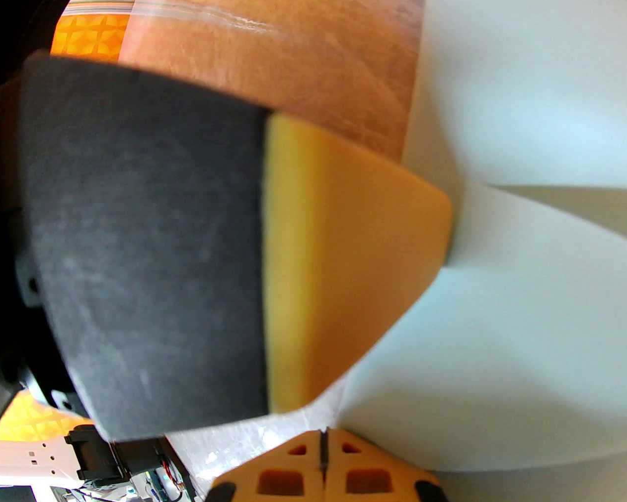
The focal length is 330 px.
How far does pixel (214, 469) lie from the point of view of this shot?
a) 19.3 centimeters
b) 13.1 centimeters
a)
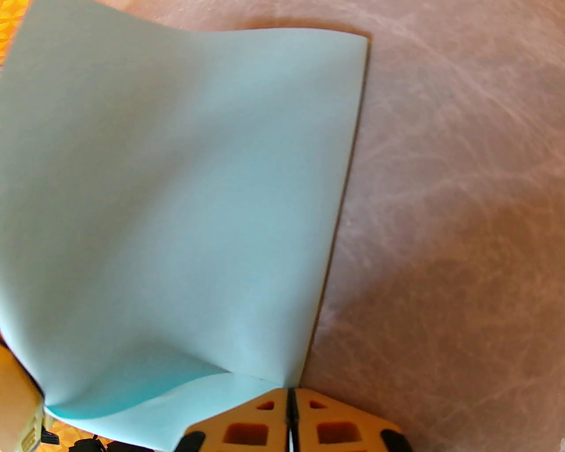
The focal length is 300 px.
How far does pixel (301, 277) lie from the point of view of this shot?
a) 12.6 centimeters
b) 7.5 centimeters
b)
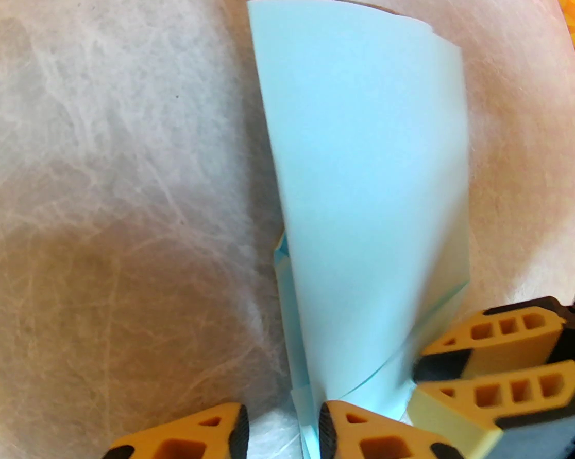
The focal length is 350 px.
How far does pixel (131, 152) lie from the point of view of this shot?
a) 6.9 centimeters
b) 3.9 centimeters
a)
